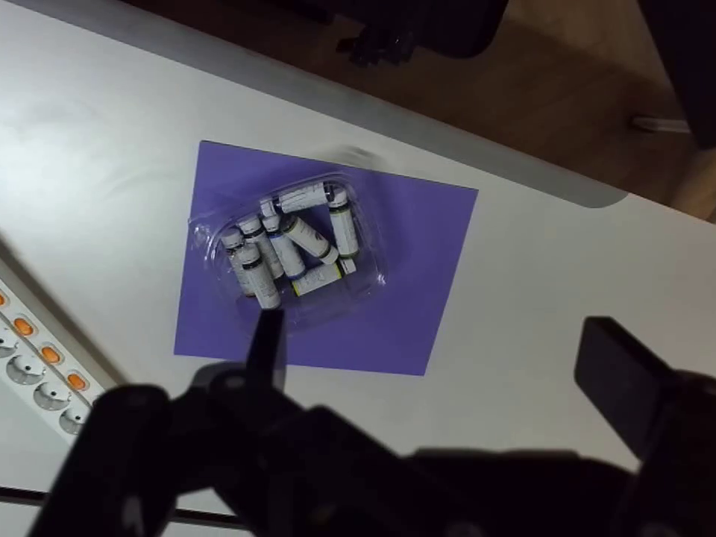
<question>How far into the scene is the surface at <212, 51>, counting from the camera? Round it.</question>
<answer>55 centimetres</answer>
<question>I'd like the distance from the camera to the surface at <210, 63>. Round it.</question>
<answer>54 centimetres</answer>
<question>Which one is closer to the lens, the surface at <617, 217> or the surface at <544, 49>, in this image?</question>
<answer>The surface at <617, 217></answer>
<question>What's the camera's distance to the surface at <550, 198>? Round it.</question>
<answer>68 centimetres</answer>
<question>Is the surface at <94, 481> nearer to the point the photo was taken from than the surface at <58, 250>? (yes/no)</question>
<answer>Yes</answer>
